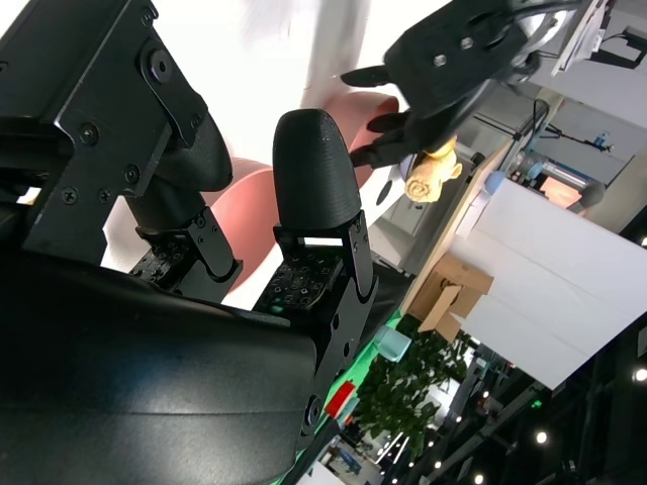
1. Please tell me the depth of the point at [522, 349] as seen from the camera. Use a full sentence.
The distance from the camera to the point at [522, 349] is 214.5 cm.
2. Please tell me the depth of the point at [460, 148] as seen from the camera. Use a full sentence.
The distance from the camera to the point at [460, 148] is 200.3 cm.
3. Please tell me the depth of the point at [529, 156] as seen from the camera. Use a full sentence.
The distance from the camera to the point at [529, 156] is 235.4 cm.
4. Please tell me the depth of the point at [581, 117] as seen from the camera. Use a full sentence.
The distance from the camera to the point at [581, 117] is 357.3 cm.
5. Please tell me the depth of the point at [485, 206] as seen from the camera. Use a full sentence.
The distance from the camera to the point at [485, 206] is 201.0 cm.
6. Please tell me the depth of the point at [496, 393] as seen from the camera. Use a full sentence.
The distance from the camera to the point at [496, 393] is 428.3 cm.
